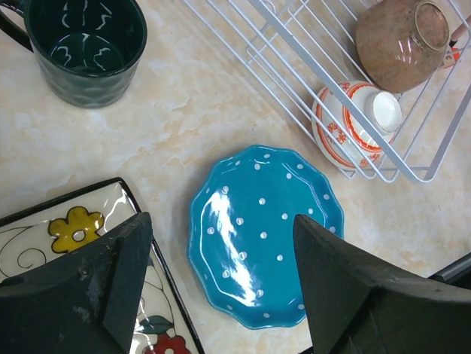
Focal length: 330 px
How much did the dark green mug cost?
The photo doesn't show what the mug cost, so I can't tell.
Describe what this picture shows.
Two dark gripper fingers reach over a pale tabletop holding a scalloped blue plate with white dots, a dark green mug, part of a flower-patterned square dish, and a white wire rack with a bowl and a cup in it.
How far am I from the blue plate located at <264, 233>, measured at the fingertips? Reply in plain English.
Distance from the fingertips to the blue plate located at <264, 233>: 226 millimetres.
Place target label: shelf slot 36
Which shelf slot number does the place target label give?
Slot 36
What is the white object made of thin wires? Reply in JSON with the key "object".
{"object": "dish rack"}
